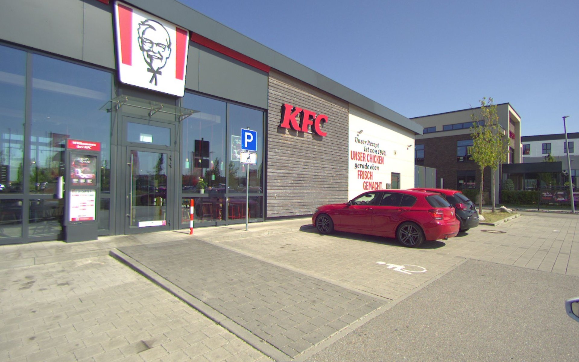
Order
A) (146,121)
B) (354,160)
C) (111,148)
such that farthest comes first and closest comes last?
(354,160), (146,121), (111,148)

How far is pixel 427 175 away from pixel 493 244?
1676cm

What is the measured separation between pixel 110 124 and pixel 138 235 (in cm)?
280

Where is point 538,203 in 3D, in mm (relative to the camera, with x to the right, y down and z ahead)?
(19937, 1599, 23951)

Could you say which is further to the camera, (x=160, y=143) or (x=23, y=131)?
(x=160, y=143)

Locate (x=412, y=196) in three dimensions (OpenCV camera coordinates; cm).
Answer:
(311, 34, 763)

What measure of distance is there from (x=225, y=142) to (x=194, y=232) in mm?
2800

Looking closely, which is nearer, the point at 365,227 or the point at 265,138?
the point at 365,227

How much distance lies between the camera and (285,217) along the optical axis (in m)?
12.0

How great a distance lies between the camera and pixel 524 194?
25.8 meters

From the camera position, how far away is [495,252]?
695 centimetres

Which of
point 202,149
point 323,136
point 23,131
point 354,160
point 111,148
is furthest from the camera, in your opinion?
point 354,160

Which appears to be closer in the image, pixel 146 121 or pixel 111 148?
pixel 111 148

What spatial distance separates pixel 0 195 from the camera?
242 inches

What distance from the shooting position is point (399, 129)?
19.7 meters

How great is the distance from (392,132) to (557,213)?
1006 centimetres

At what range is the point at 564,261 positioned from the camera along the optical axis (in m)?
6.11

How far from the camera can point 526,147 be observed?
77.0 metres

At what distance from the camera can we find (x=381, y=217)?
26.2 ft

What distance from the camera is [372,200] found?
8.17 metres

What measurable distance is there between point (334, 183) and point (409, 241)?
7.06 meters

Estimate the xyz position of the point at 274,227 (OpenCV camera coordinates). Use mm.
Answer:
(-554, 1345, 9468)

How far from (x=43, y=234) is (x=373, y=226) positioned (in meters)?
7.93
